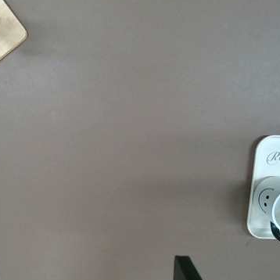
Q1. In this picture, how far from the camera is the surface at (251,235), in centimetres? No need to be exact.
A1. approx. 67 cm

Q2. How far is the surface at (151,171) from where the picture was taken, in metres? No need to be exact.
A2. approx. 0.63 m

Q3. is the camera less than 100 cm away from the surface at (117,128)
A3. yep

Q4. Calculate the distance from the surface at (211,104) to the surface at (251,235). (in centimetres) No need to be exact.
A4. approx. 30 cm

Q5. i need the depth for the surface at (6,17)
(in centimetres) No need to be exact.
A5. approx. 55 cm

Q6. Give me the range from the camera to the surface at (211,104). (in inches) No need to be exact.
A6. approx. 25 in

